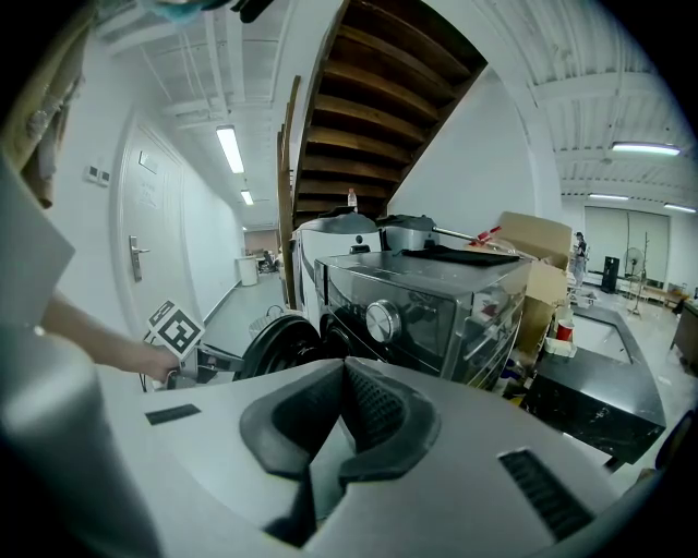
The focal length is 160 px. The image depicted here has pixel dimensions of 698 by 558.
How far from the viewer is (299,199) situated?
5.643 feet

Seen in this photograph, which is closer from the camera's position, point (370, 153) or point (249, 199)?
point (370, 153)

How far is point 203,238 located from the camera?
200.8 cm

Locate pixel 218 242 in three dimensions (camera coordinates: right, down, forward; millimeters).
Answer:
(-2441, -644, 2633)

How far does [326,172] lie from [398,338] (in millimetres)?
1668

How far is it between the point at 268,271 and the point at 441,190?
4121 millimetres

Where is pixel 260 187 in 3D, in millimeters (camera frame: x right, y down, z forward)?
(-2103, -2134, 3427)

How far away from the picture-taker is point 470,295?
160 millimetres

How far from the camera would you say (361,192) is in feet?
6.00

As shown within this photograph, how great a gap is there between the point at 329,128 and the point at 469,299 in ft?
5.31

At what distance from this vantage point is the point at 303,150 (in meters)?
1.14

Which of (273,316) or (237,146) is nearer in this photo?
(273,316)

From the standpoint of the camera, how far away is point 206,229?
212.4cm

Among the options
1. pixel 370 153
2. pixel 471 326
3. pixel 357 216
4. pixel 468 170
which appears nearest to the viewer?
pixel 471 326

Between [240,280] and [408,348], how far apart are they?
4.48 metres

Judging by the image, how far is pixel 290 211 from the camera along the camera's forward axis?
1760mm

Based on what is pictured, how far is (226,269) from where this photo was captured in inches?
114.14

